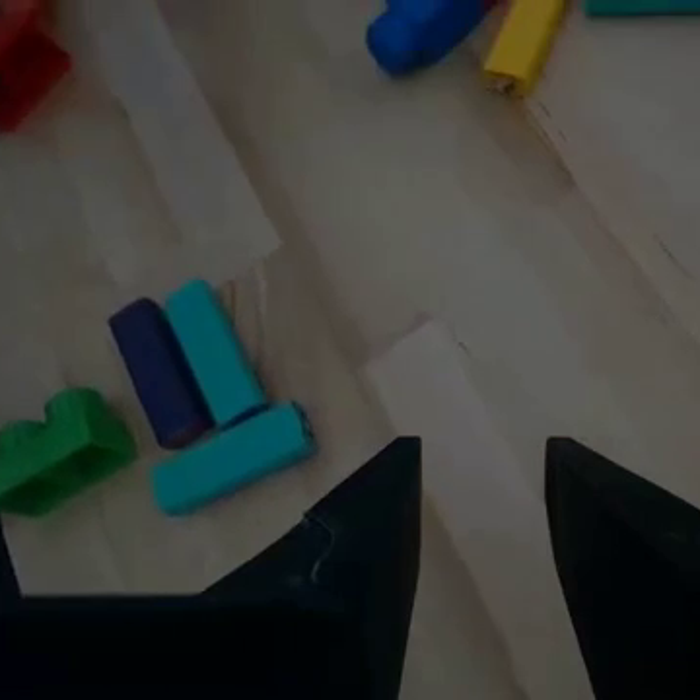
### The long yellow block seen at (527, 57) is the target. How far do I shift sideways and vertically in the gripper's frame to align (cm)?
Right by 4 centimeters, up by 8 centimeters.

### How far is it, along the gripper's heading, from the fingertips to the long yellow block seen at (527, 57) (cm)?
24 centimeters.

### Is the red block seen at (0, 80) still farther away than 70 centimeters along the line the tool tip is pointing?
No.

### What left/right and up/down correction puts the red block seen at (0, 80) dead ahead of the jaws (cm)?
Left by 26 centimeters, up by 8 centimeters.

